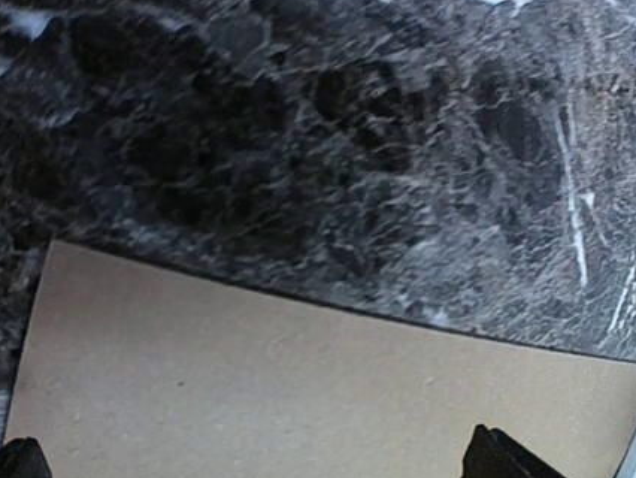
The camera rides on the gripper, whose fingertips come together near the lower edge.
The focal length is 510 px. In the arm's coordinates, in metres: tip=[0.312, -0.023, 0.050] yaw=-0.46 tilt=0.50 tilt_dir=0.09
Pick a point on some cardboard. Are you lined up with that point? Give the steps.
Cardboard: at (209, 417)
Going straight down, the gripper lands at: (192, 383)
Error right in the picture ≈ 0.004 m
Error up in the picture ≈ -0.011 m
Picture right, in the arm's axes = (cos(yaw), sin(yaw)) = (cos(-0.46), sin(-0.46)) = (0.896, -0.444)
Picture up, in the arm's axes = (-sin(yaw), cos(yaw)) = (0.444, 0.896)
Move = error right × picture right + error up × picture up = 0.004 × (0.896, -0.444) + (-0.011) × (0.444, 0.896) = (-0.001, -0.012) m
New position = tip + move = (0.312, -0.023) + (-0.001, -0.012) = (0.311, -0.035) m
Length of the move = √((-0.001)² + (-0.012)²) = 0.012 m
Lined up (within 0.02 m)? 0.012 < 0.02, so yes
